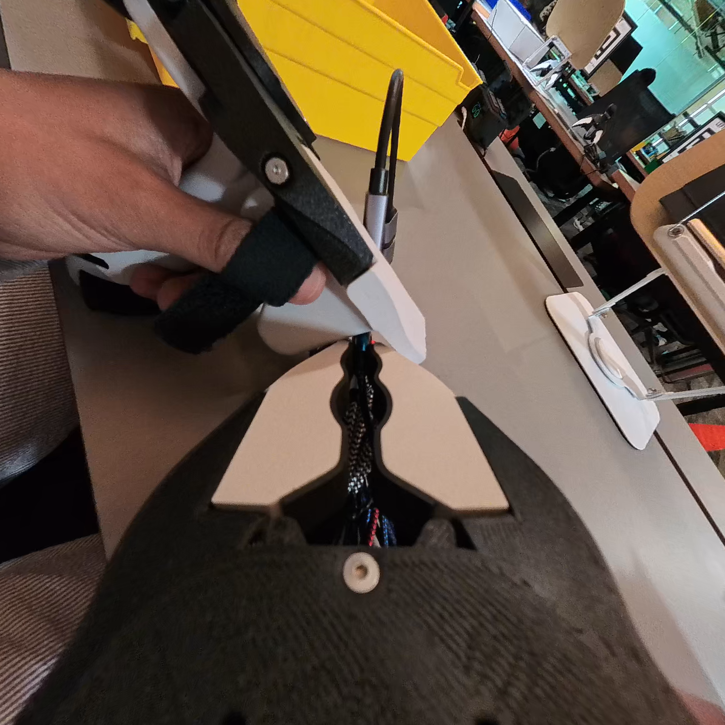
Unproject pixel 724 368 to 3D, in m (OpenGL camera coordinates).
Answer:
(1.536, -0.025, -1.289)

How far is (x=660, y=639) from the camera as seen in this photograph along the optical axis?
0.836 ft

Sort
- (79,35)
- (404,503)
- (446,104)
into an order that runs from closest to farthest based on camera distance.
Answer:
(404,503) < (79,35) < (446,104)

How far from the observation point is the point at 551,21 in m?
1.463

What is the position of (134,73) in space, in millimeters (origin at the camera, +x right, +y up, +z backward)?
(-161, 203, -214)

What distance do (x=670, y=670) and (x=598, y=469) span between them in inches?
6.08

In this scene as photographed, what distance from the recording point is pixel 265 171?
8.1 cm

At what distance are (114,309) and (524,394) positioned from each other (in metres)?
0.327

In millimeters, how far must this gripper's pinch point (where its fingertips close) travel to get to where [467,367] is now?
160

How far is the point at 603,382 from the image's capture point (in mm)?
406

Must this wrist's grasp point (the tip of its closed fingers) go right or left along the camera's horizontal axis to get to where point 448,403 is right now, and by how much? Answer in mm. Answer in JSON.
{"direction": "right", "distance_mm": 27}

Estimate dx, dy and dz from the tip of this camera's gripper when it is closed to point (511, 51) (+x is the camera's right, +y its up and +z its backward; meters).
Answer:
(0.798, 1.655, -1.483)

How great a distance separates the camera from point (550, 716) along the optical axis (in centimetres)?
3.8

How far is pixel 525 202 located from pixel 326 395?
2.153 ft

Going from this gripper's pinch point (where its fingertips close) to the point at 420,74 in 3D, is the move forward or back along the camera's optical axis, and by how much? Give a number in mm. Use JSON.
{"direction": "forward", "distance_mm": 131}

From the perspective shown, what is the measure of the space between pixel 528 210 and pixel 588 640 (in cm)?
67.6

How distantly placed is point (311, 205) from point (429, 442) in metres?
0.073

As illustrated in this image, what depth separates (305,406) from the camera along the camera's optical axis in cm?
9.1

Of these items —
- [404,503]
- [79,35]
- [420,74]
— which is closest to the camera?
[404,503]

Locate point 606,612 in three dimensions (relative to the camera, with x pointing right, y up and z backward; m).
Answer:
(0.040, -0.041, -0.050)

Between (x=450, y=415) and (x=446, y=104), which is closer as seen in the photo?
(x=450, y=415)

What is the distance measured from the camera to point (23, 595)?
0.181m

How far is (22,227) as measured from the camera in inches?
3.57

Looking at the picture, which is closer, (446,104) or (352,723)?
(352,723)

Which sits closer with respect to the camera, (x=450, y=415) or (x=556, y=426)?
(x=450, y=415)

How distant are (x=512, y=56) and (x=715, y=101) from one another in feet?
20.742

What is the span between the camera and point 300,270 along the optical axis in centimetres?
10.0
